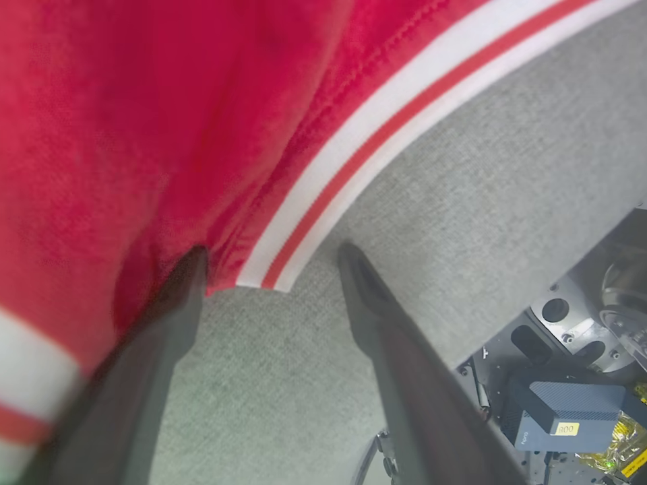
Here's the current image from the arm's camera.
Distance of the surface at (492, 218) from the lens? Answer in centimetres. Seen from the camera, the surface at (492, 218) lies at a depth of 12.1 centimeters.
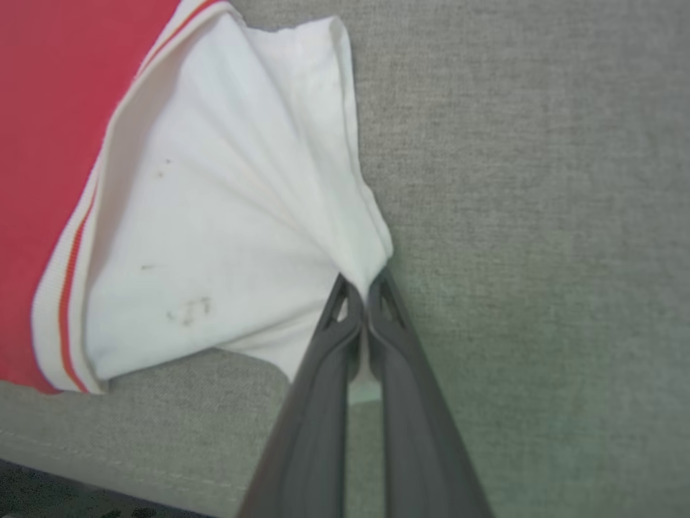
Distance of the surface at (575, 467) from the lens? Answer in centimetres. Seen from the camera, the surface at (575, 467) lies at a depth of 10.3 centimeters.
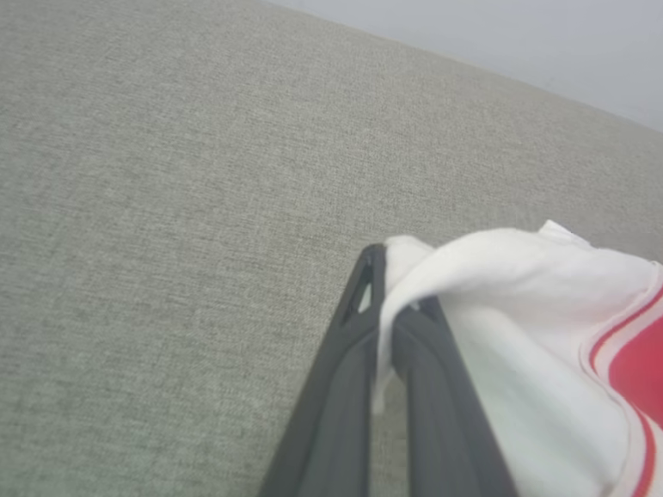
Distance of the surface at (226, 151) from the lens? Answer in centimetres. Seen from the camera, the surface at (226, 151) lies at a depth of 21.8 centimeters.
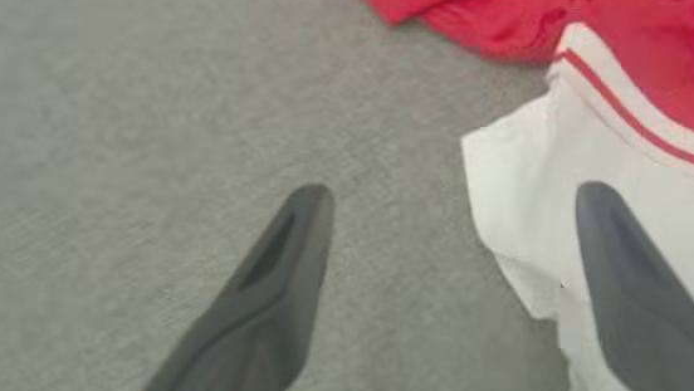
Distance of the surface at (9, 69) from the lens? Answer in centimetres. Seen from the camera, the surface at (9, 69) lies at a depth of 29.5 centimeters.
